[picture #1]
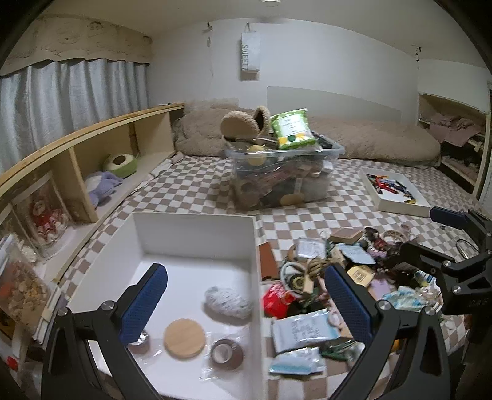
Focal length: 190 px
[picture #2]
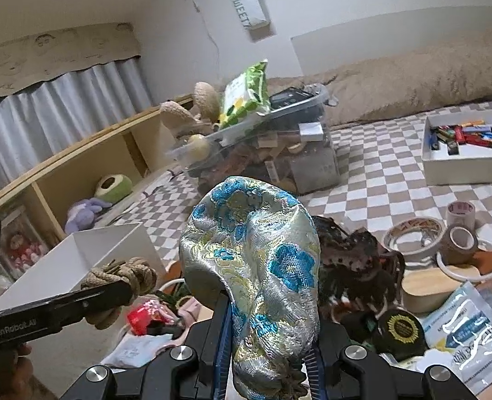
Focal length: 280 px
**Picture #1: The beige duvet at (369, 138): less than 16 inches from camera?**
no

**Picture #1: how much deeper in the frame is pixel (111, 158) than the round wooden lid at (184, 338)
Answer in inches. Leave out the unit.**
18.3

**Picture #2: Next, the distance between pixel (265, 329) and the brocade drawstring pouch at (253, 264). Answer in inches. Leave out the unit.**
1.1

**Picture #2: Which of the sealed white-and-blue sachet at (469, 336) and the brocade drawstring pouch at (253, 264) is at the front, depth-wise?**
brocade drawstring pouch

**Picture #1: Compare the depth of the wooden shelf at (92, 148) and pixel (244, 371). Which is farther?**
wooden shelf at (92, 148)

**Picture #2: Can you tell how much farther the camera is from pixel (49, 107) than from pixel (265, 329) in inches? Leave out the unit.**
36.3

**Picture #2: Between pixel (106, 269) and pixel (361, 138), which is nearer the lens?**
pixel (106, 269)

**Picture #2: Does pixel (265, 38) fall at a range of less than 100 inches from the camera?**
yes

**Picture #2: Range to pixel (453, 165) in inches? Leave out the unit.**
15.2

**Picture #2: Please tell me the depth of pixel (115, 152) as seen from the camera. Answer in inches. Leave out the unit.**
49.4

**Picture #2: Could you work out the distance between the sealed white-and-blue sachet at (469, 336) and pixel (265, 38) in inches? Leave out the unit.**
54.6

